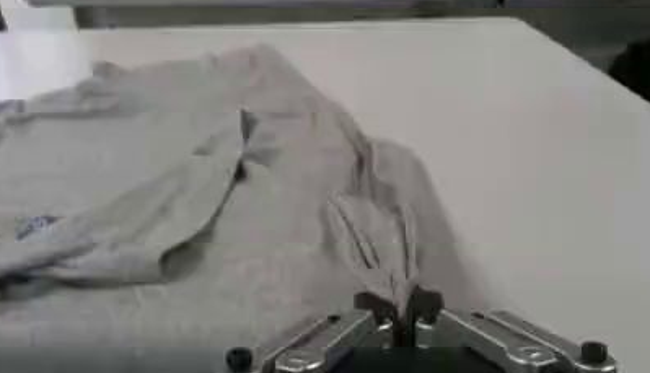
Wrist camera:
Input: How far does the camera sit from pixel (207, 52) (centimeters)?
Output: Pixel (207, 52) sits 58.7 cm from the camera.
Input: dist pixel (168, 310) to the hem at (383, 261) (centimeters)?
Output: A string stretched from pixel (168, 310) to the hem at (383, 261) would measure 9.7 cm.
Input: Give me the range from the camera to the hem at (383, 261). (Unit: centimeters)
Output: The hem at (383, 261) appears at a camera distance of 25.4 cm.
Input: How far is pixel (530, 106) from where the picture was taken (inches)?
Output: Pixel (530, 106) lies at roughly 17.9 in from the camera.
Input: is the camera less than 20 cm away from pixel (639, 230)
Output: no
